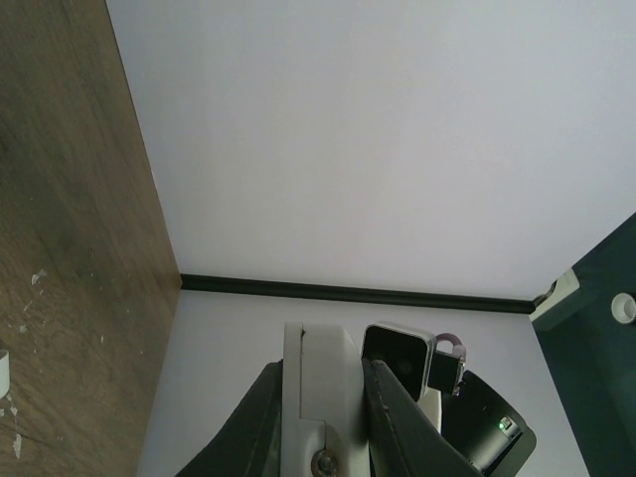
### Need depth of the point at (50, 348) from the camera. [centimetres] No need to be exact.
around 38 centimetres

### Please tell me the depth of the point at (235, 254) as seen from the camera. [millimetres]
around 883 millimetres

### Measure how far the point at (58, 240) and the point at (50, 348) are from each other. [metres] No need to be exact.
around 0.11 metres

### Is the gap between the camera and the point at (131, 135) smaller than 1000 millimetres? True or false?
true

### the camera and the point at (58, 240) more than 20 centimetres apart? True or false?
true

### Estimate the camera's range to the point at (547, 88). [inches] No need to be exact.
around 22 inches

